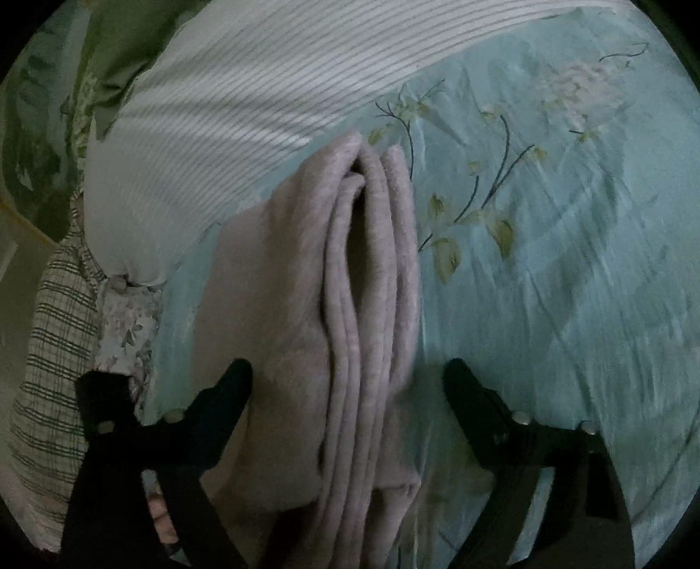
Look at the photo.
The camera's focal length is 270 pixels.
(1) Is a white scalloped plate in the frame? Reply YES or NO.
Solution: NO.
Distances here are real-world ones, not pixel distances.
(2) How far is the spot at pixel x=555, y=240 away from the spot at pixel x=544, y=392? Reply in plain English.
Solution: Best guess: 6.2 centimetres.
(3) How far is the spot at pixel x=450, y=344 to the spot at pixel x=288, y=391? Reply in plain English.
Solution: That's roughly 7.0 centimetres.
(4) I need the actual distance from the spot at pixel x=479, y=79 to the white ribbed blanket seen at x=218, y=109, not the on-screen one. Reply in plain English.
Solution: I get 29.5 centimetres.
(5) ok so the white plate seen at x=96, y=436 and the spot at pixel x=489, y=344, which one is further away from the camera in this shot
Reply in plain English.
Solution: I can't answer that: there isn't a white plate in the photo.
